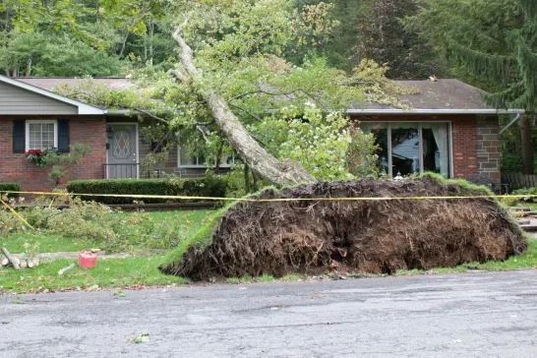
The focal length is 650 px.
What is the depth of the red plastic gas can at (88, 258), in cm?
975.0
